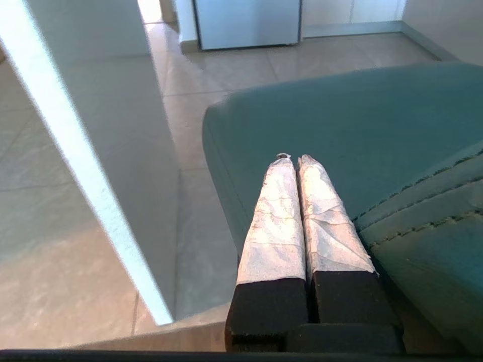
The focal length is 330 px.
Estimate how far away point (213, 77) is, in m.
1.809
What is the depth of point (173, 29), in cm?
228.0
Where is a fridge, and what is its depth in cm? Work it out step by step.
Position in the image: (237, 23)
Edges: (197, 25), (300, 25)
Size in the image = 300 − 197 = 103 px
Physical size ≈ 63.5 cm
Distance = focal length × physical size / size in the image = 330 × 63.5 / 103 = 203.4 cm
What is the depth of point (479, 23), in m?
1.587
